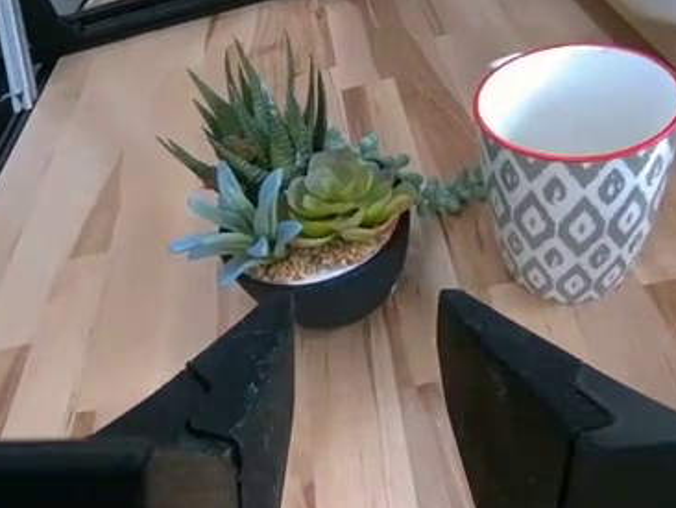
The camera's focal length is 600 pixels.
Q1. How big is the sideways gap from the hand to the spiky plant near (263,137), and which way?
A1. 36 mm left

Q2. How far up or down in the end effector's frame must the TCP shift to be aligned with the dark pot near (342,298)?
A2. 85 mm down

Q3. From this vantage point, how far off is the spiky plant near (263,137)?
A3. Approx. 300 mm

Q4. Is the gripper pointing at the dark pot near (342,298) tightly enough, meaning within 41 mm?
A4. No

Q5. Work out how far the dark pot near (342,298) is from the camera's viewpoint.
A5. Approx. 291 mm

